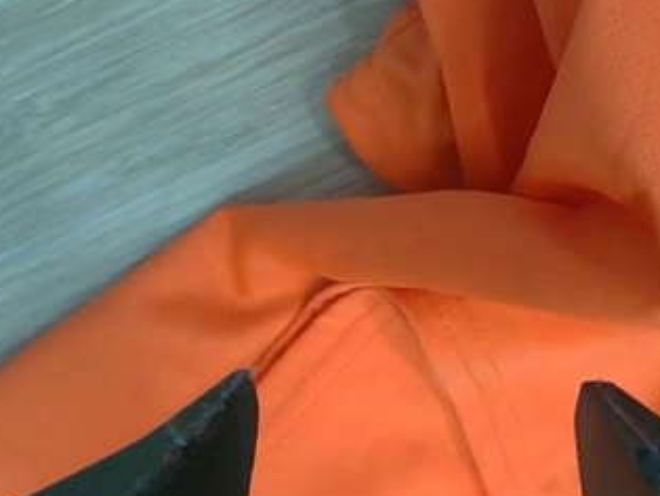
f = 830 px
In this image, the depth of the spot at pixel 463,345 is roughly 218 mm.
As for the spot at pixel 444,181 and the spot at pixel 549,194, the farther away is the spot at pixel 444,181.
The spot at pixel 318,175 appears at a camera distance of 241 mm.
